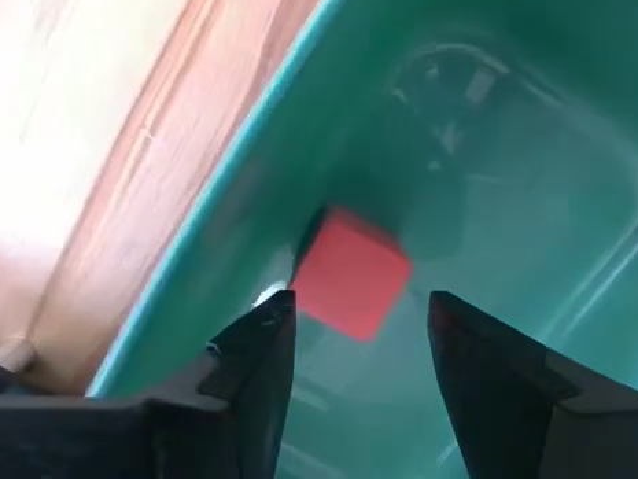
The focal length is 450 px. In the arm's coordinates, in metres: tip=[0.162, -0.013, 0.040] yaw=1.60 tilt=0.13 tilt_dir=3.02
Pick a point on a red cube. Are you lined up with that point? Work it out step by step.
Red cube: pixel (356, 268)
Where the gripper would land: (362, 281)
Gap right in the picture ~ -0.002 m
Gap up in the picture ~ 0.004 m
Picture right, in the arm's axes = (cos(yaw), sin(yaw)) = (cos(1.60), sin(1.60)) = (-0.029, 1.000)
Picture up, in the arm's axes = (-sin(yaw), cos(yaw)) = (-1.000, -0.029)
Move = gap right * picture right + gap up * picture up = -0.002 * (-0.029, 1.000) + 0.004 * (-1.000, -0.029) = (-0.004, -0.002) m
Goal = tip + move = (0.162, -0.013) + (-0.004, -0.002) = (0.158, -0.015) m
Distance to move = sqrt((-0.004)**2 + (-0.002)**2) = 0.004 m
Lined up (within 0.02 m)? 0.004 < 0.02, so yes
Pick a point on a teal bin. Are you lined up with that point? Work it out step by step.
Teal bin: pixel (523, 120)
Where the gripper would land: (362, 281)
Gap right in the picture ~ 0.057 m
Gap up in the picture ~ 0.047 m
Picture right, in the arm's axes = (cos(yaw), sin(yaw)) = (cos(1.60), sin(1.60)) = (-0.029, 1.000)
Picture up, in the arm's axes = (-sin(yaw), cos(yaw)) = (-1.000, -0.029)
Move = gap right * picture right + gap up * picture up = 0.057 * (-0.029, 1.000) + 0.047 * (-1.000, -0.029) = (-0.049, 0.056) m
Goal = tip + move = (0.162, -0.013) + (-0.049, 0.056) = (0.113, 0.043) m
Distance to move = sqrt((-0.049)**2 + 0.056**2) = 0.074 m
Lined up (within 0.02 m)? 0.074 >= 0.02, so no
